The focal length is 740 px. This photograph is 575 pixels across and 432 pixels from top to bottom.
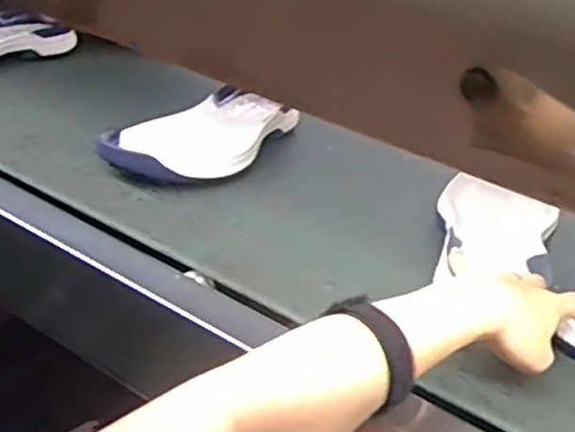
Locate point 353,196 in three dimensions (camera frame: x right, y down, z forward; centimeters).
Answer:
(7.9, -2.3, 87.6)

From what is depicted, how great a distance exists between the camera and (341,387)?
0.382 meters

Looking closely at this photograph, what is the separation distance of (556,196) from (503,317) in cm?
22.6

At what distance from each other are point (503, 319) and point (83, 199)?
0.416 m

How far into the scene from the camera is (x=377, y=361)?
40.1cm

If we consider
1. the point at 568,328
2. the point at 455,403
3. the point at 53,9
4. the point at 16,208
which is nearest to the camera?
the point at 53,9

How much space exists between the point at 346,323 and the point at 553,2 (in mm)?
221

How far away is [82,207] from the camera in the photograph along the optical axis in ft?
2.261

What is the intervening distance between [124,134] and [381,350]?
478 mm

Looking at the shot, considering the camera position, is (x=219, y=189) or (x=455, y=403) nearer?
(x=455, y=403)

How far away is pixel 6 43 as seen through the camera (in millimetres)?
1049

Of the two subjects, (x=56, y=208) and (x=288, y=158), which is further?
(x=288, y=158)

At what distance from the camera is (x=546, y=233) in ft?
2.439

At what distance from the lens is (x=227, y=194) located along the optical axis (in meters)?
0.788

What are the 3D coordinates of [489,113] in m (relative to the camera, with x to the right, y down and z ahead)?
(0.072, -0.036, 0.257)

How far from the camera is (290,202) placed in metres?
0.823

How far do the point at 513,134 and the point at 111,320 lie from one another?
0.695m

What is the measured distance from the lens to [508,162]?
0.854 feet

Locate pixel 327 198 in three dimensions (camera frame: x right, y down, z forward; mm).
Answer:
(48, -20, 858)

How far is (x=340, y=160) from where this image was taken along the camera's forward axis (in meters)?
0.924

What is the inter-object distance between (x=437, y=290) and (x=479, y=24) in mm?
255

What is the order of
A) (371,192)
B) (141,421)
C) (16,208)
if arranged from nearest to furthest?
1. (141,421)
2. (16,208)
3. (371,192)
